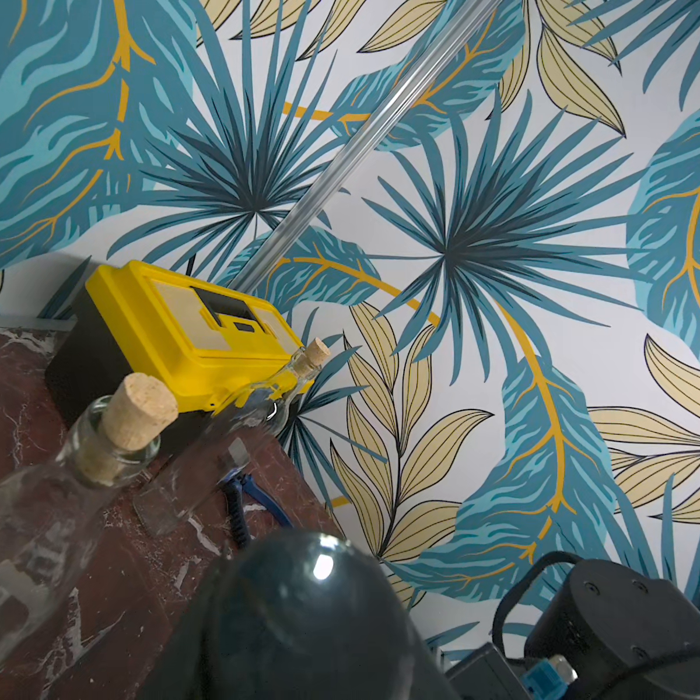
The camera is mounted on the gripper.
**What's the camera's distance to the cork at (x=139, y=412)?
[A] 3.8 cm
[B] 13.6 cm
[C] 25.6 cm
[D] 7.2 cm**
B

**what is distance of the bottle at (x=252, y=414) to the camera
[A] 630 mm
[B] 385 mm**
B

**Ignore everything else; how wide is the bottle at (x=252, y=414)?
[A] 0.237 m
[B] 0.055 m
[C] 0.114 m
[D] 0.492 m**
B

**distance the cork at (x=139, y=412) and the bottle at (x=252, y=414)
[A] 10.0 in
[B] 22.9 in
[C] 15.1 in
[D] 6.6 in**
A

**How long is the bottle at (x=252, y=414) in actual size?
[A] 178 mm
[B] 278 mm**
B

